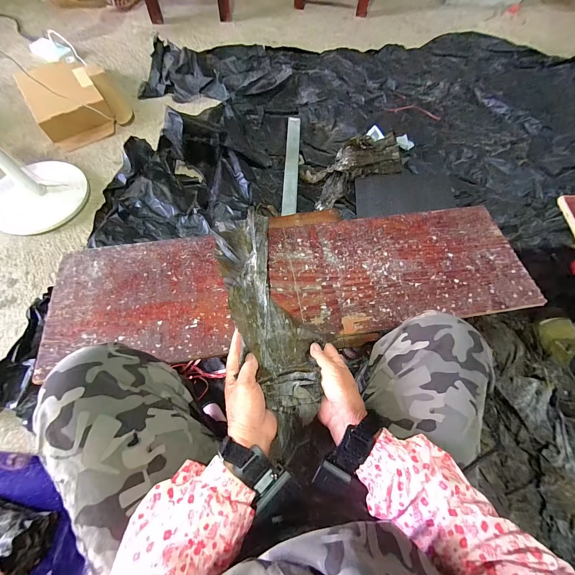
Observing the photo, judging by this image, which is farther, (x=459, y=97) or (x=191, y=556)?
(x=459, y=97)

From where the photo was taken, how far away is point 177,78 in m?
1.23

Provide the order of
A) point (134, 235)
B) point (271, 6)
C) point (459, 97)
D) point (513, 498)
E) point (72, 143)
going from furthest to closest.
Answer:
point (271, 6) > point (459, 97) > point (72, 143) > point (134, 235) > point (513, 498)

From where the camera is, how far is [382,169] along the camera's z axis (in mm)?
1050

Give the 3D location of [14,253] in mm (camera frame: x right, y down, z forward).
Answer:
(-856, -107, 897)

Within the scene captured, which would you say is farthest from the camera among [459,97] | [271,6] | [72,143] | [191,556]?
[271,6]

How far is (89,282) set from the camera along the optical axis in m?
0.52

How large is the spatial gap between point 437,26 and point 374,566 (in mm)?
2265

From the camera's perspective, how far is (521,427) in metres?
0.61

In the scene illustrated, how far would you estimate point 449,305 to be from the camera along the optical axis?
53.5cm

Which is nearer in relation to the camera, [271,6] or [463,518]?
[463,518]

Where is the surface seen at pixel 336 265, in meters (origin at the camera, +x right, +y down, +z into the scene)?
(0.096, -0.044, 0.563)

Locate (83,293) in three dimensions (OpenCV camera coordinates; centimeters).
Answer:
(-36.7, 1.0, 51.4)

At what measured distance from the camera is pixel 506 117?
4.149 ft

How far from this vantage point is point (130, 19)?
152.4 centimetres

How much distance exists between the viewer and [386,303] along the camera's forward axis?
0.53 meters

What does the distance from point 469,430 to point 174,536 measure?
365 millimetres

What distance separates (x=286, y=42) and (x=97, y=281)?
162.5cm

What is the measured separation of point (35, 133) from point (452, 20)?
216.4 centimetres

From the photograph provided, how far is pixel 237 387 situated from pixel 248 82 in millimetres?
1402

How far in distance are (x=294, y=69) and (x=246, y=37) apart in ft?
1.32

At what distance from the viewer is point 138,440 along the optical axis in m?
0.33

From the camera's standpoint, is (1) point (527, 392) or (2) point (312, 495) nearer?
(2) point (312, 495)
